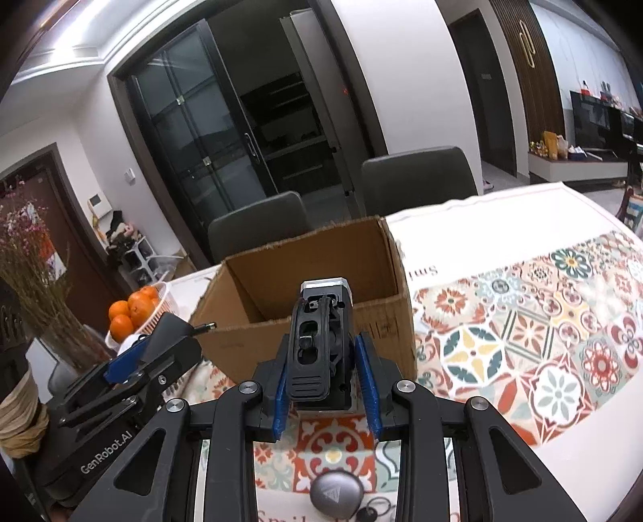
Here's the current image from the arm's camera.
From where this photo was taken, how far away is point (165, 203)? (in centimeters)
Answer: roughly 146.3 cm
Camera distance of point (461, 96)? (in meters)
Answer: roughly 0.969 m
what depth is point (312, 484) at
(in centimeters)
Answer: roughly 18.4 cm
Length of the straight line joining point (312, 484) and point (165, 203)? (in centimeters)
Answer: roughly 186.6 cm
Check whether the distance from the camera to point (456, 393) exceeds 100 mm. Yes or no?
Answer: yes
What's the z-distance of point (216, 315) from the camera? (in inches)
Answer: roughly 11.6 in
